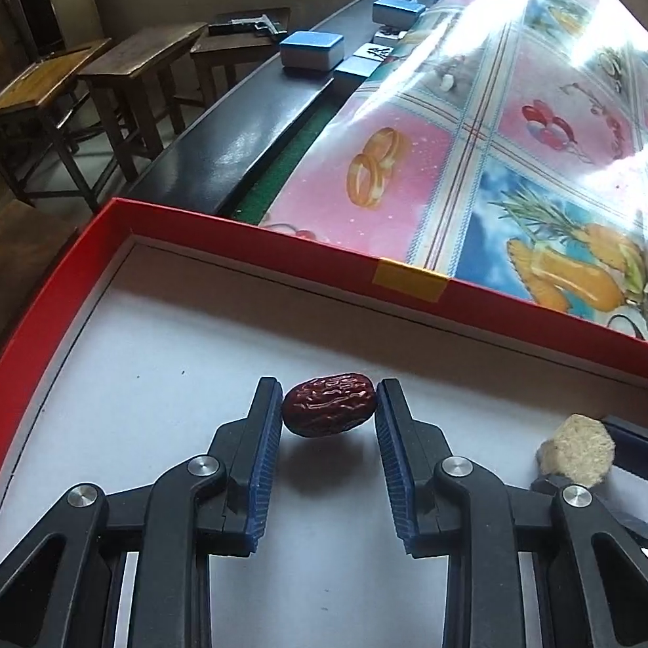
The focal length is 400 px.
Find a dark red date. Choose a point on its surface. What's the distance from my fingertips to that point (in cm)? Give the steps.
Where the fingertips would meet: at (325, 401), depth ≈ 13.1 cm
Dark red date: at (325, 405), depth ≈ 11.4 cm
Ahead = object depth − fingertip depth = 11.4 − 13.1 = -1.7 cm
Right of the fingertips ≈ 0.0 cm
Down from the fingertips ≈ -0.3 cm
Straight-line distance = √(ahead² + right² + down²) = √((-1.7)² + 0.0² + (-0.3)²) = 1.7 cm
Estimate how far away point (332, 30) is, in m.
0.31
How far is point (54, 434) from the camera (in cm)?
12.3
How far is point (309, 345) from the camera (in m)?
0.15
